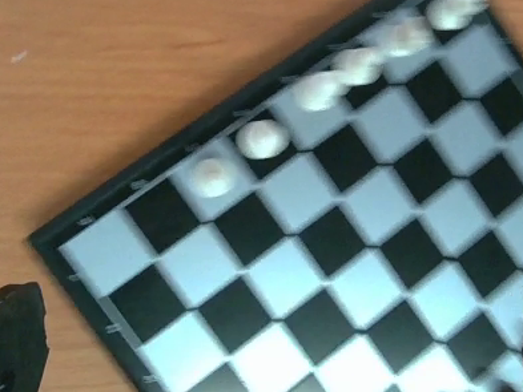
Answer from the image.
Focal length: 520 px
camera-to-board seen at [330, 302] distance	10.7 in
the board seen at [330, 302] lateral position vs fingertips	0.9 in to the right
